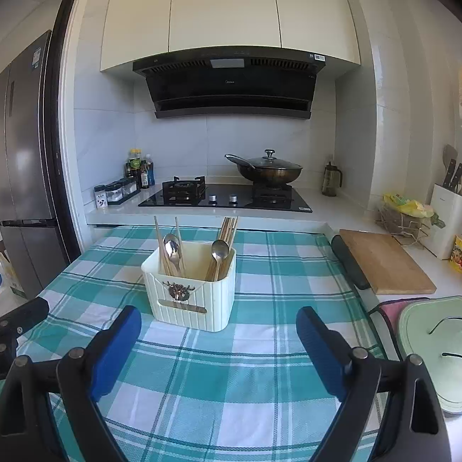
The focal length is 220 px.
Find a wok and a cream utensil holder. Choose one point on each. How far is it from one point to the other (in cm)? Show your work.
Wok: at (269, 170), depth ≈ 86.1 cm
Cream utensil holder: at (192, 302), depth ≈ 37.1 cm
Difference across the image ≈ 48.9 cm
Depth difference = 86.1 - 37.1 = 49.0 cm
Total distance = √(difference across the image² + depth difference²) = √(48.9² + 49.0²) = 69.2 cm
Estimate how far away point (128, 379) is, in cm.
29.6
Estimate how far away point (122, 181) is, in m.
1.01
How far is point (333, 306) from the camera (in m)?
0.44
